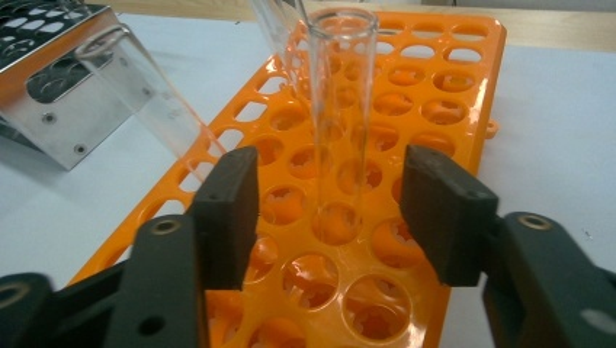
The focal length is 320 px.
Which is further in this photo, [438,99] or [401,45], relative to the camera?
[401,45]

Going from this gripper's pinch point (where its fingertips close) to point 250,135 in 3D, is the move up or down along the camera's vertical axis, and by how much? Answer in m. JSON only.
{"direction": "up", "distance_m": 0.025}

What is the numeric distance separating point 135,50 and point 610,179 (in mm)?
217

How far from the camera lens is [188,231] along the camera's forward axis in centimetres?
6.8

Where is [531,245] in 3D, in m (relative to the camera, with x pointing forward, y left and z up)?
(0.061, -0.043, -0.014)

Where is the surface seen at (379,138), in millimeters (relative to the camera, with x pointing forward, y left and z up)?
(139, -32, 15)

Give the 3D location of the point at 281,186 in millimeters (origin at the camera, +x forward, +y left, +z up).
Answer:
(128, 11, -5)

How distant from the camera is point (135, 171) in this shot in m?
0.221

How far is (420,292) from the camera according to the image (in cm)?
9.3

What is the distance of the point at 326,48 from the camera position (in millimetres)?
69

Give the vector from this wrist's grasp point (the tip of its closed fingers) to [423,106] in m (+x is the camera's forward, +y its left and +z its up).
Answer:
(0.031, -0.044, 0.037)

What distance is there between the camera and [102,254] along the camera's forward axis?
0.118m

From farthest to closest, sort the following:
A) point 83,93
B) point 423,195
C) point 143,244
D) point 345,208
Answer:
point 83,93
point 345,208
point 423,195
point 143,244

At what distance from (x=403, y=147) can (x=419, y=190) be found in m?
0.049

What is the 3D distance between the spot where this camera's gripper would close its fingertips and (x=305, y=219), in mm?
15

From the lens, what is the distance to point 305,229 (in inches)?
4.47

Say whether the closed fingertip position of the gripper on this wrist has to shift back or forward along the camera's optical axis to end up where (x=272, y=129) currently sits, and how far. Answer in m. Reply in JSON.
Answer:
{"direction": "forward", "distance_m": 0.037}

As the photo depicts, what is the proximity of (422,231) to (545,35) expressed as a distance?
0.286 m

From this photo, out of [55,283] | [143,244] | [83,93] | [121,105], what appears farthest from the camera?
[121,105]

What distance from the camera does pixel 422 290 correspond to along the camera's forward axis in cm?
9.4

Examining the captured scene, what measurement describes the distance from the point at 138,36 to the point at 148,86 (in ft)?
1.101

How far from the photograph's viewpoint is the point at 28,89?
19.9cm

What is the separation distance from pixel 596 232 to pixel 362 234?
12.0cm

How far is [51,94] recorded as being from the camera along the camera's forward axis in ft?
0.693

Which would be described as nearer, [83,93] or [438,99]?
[438,99]

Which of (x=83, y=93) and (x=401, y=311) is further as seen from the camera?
(x=83, y=93)
